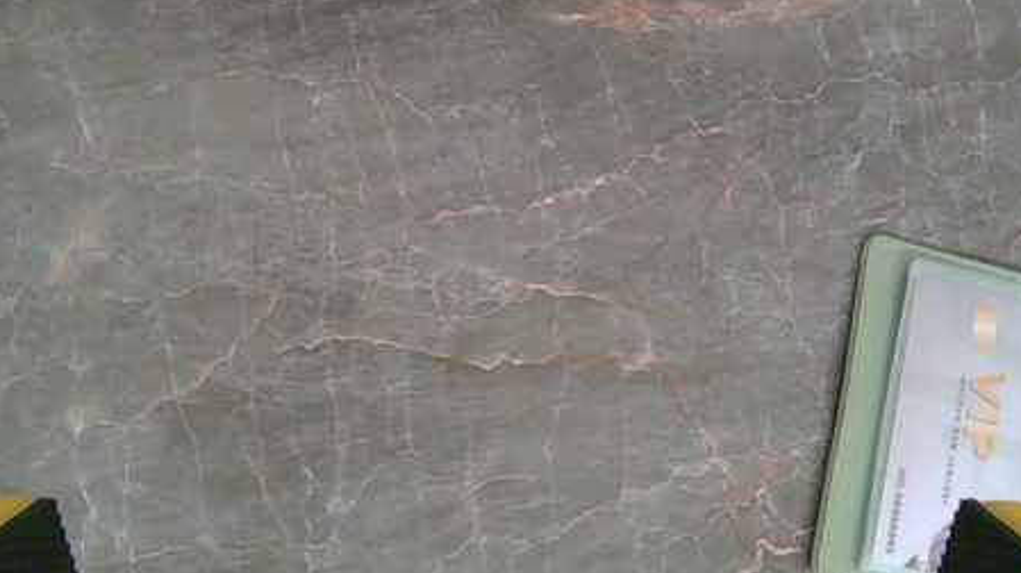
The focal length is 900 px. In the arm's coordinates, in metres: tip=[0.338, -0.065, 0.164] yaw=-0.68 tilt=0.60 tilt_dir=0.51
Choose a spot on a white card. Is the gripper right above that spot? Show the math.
White card: pixel (972, 437)
Spot straight below the gripper: (372, 397)
Offset right in the image ~ 0.180 m
Offset up in the image ~ -0.018 m
Image right, in the arm's axes = (cos(yaw), sin(yaw)) = (cos(-0.68), sin(-0.68)) = (0.778, -0.629)
Image up, in the arm's axes = (-sin(yaw), cos(yaw)) = (0.629, 0.778)
Move = offset right * image right + offset up * image up = 0.180 * (0.778, -0.629) + (-0.018) * (0.629, 0.778) = (0.129, -0.127) m
Goal = tip + move = (0.338, -0.065) + (0.129, -0.127) = (0.467, -0.192) m
Length of the move = sqrt(0.129**2 + (-0.127)**2) = 0.181 m
Lined up (within 0.02 m)? 0.181 >= 0.02, so no
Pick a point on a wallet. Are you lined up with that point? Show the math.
Wallet: pixel (1015, 449)
Spot straight below the gripper: (372, 397)
Offset right in the image ~ 0.195 m
Offset up in the image ~ -0.021 m
Image right, in the arm's axes = (cos(yaw), sin(yaw)) = (cos(-0.68), sin(-0.68)) = (0.778, -0.629)
Image up, in the arm's axes = (-sin(yaw), cos(yaw)) = (0.629, 0.778)
Move = offset right * image right + offset up * image up = 0.195 * (0.778, -0.629) + (-0.021) * (0.629, 0.778) = (0.139, -0.139) m
Goal = tip + move = (0.338, -0.065) + (0.139, -0.139) = (0.477, -0.204) m
Length of the move = sqrt(0.139**2 + (-0.139)**2) = 0.197 m
Lined up (within 0.02 m)? 0.197 >= 0.02, so no
